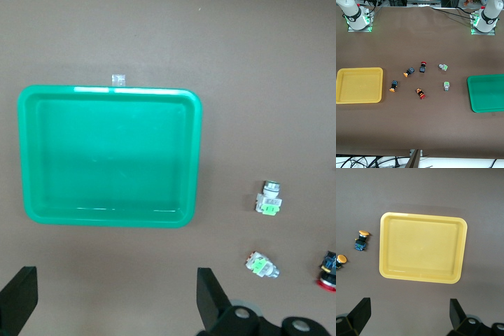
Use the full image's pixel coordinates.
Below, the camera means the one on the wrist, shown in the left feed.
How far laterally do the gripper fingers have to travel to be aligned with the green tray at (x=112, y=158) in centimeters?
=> 3.5 to the left
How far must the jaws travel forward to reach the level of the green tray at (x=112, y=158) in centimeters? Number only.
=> 37.8
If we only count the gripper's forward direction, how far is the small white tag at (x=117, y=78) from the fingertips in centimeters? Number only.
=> 35.7
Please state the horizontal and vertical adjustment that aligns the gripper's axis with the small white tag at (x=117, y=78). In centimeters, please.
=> 2.2 to the left, 20.3 up
